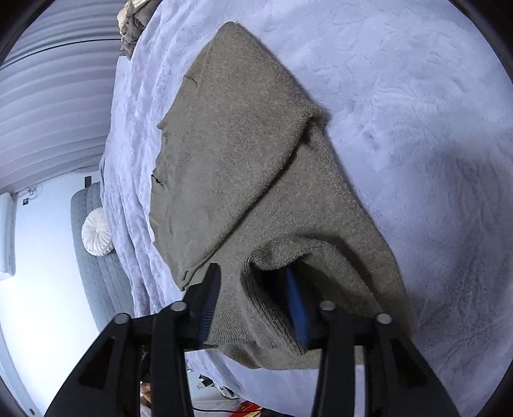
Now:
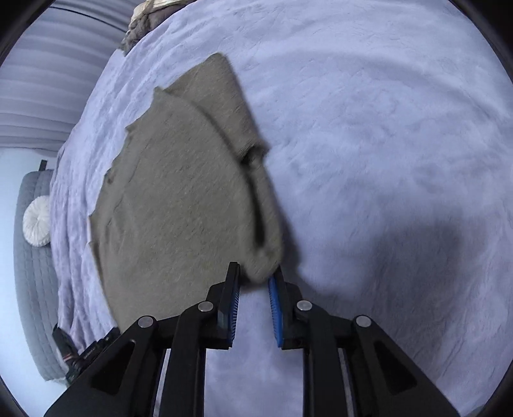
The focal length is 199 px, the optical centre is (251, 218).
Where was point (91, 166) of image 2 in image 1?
[136, 170]
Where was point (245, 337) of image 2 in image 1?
hidden
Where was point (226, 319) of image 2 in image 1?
on the gripper
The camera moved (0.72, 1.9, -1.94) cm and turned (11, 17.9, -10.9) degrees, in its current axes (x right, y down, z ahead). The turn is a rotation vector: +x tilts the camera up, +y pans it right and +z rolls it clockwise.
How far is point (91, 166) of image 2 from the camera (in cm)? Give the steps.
Match in image 1: (136, 170)
Lens distortion: too large to triangulate
Depth ≈ 38.0 cm
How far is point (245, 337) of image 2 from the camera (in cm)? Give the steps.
Match in image 1: hidden, so can't triangulate
Depth ≈ 12.6 cm
